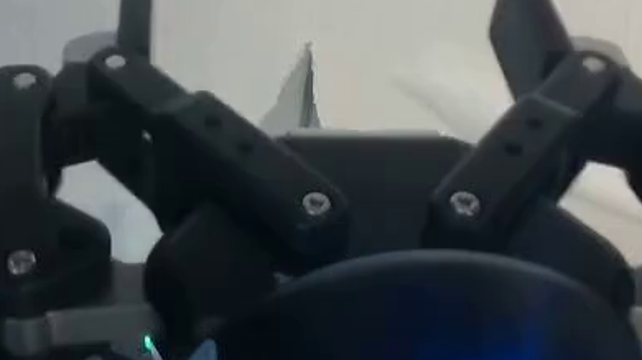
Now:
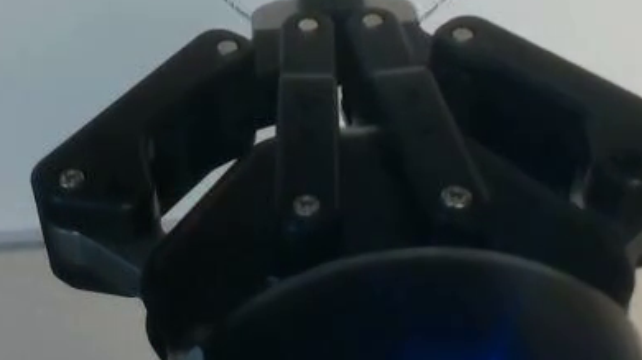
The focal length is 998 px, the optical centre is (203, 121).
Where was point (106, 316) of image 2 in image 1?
out of view
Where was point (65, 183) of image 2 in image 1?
moved
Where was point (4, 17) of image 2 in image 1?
out of view
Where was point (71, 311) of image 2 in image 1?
out of view
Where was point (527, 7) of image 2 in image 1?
out of view
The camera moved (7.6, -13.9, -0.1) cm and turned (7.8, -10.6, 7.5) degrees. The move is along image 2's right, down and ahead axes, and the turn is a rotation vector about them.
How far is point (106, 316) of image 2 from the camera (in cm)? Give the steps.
Same point in image 1: out of view, so can't triangulate
Estimated depth ≈ 65.5 cm
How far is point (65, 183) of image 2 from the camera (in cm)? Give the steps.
Same point in image 1: it moved, so can't triangulate
Estimated depth ≈ 15.9 cm
